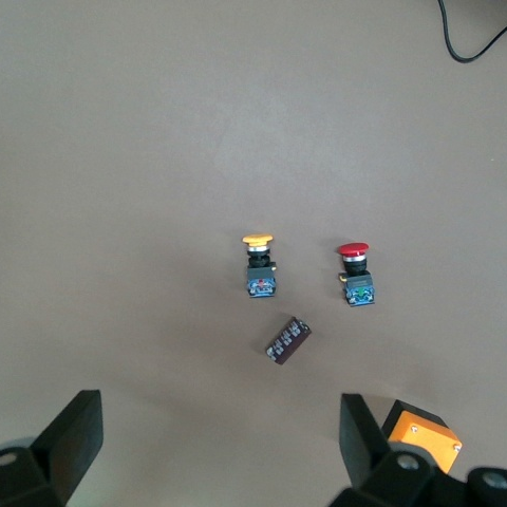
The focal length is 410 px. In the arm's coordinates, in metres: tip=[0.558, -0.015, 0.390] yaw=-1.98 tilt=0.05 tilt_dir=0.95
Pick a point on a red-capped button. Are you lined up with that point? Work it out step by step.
Red-capped button: at (353, 248)
Going straight down, the gripper lands at: (253, 271)
Gap right in the picture ≈ 0.129 m
Gap up in the picture ≈ 0.027 m
Picture right, in the arm's axes = (cos(yaw), sin(yaw)) = (cos(-1.98), sin(-1.98)) = (-0.398, -0.917)
Picture up, in the arm's axes = (-sin(yaw), cos(yaw)) = (0.917, -0.398)
Move = gap right × picture right + gap up × picture up = 0.129 × (-0.398, -0.917) + 0.027 × (0.917, -0.398) = (-0.027, -0.129) m
Target = tip + move = (0.558, -0.015) + (-0.027, -0.129) = (0.531, -0.144) m
Length of the move = √((-0.027)² + (-0.129)²) = 0.132 m
Lined up (within 0.02 m)? 0.132 ≥ 0.02, so no
